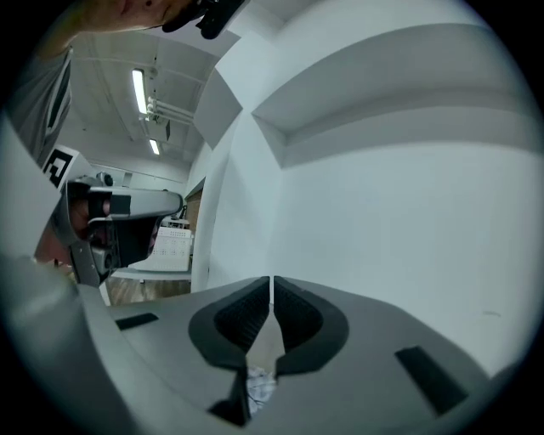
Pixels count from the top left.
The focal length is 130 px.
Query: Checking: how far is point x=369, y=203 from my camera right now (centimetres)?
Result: Point x=369, y=203 sits about 21.7 centimetres away.
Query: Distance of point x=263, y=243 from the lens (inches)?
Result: 16.2 inches.
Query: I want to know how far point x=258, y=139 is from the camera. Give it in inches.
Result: Its depth is about 14.9 inches.
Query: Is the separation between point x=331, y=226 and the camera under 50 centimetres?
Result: yes
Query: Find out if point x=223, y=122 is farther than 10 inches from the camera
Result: yes
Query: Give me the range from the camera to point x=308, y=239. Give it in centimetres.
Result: Roughly 31.8 centimetres from the viewpoint.
